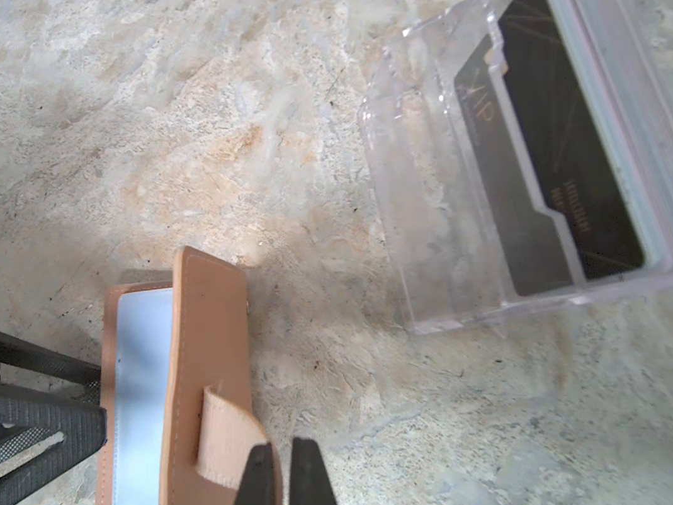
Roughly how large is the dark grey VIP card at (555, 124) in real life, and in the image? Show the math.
Actual size ≈ 8.3 cm
Opposite edges: (510, 4), (612, 274)
Apparent size = sqrt((612 - 510)^2 + (274 - 4)^2) = 289 px
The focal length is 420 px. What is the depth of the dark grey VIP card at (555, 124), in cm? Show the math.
Distance from the camera = focal length * actual size / apparent size = 420 * 8.3 / 289 = 12.1 cm
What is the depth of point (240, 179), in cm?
23.0
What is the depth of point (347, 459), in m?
0.186
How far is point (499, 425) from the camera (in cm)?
17.1
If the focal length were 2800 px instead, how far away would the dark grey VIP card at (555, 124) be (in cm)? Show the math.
Distance from the camera = focal length * actual size / apparent size = 2800 * 8.3 / 289 = 80.4 cm
